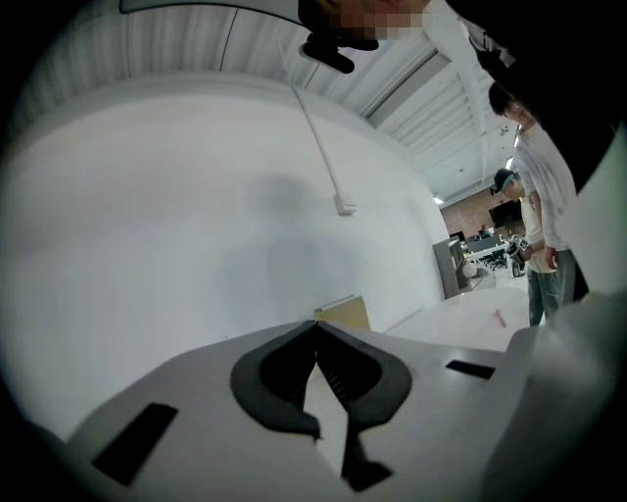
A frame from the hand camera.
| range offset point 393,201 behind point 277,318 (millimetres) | 563 |
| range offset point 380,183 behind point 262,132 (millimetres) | 377 |
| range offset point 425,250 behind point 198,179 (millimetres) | 642 |
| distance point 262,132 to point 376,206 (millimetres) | 701 |
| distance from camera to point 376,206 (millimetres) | 793 |
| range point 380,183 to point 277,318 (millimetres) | 1013 |
